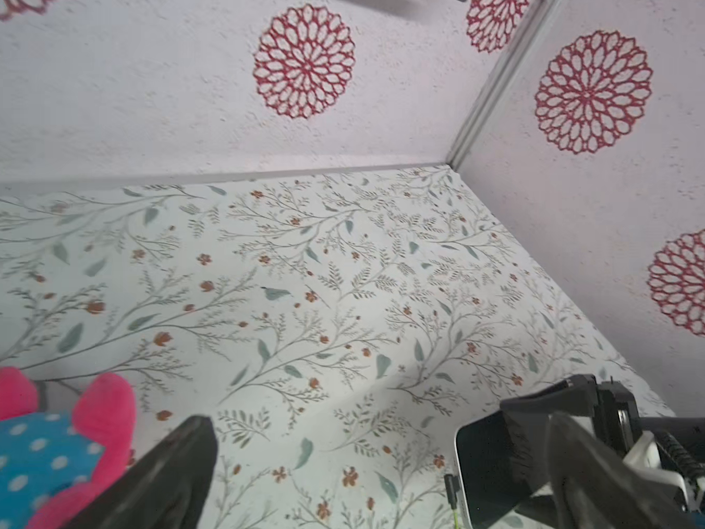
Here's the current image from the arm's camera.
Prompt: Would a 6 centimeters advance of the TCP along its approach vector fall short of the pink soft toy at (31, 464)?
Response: Yes

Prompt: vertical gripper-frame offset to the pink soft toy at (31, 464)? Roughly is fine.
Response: Down 14 centimeters

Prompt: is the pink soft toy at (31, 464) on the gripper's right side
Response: No

